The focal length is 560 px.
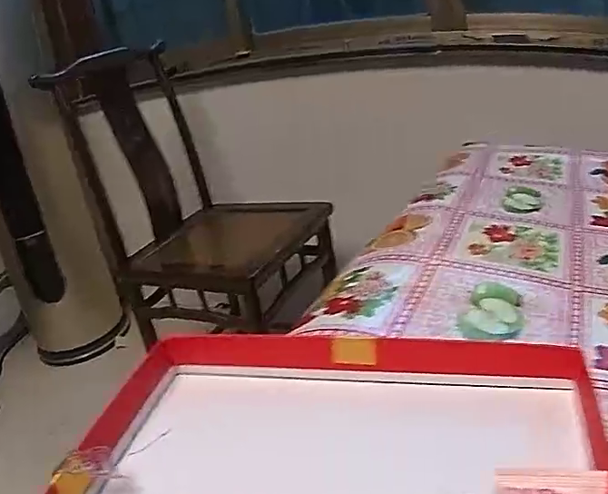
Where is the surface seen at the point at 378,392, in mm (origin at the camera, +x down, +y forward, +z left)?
(83, 313, -44)

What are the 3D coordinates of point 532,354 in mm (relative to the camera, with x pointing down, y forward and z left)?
(56, 294, -130)

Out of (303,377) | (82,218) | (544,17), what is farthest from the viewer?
(82,218)

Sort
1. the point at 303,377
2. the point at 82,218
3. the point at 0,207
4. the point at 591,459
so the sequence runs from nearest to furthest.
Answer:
the point at 591,459 → the point at 303,377 → the point at 0,207 → the point at 82,218

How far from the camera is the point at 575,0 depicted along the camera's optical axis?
125.9cm

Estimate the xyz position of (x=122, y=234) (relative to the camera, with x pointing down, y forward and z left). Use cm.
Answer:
(-4.1, 140.9, 46.9)

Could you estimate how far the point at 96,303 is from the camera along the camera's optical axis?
1.90 meters

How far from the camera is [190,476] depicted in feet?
0.89

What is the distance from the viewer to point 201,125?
1754 millimetres

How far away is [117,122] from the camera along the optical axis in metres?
1.31

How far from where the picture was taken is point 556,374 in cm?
29.0

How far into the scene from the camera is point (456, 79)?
4.496ft

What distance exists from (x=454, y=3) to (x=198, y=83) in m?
0.81

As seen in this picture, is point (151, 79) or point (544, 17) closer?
point (544, 17)

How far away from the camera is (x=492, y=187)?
2.064 ft

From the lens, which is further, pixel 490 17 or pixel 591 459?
pixel 490 17

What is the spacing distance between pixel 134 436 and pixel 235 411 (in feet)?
0.20

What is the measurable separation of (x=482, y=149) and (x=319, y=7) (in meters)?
1.05

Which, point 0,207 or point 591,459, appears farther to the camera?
point 0,207

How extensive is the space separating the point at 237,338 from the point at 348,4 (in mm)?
1469

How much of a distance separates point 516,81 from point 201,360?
123.4cm

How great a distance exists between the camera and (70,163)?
1.78m

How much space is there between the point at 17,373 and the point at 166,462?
189.6 centimetres
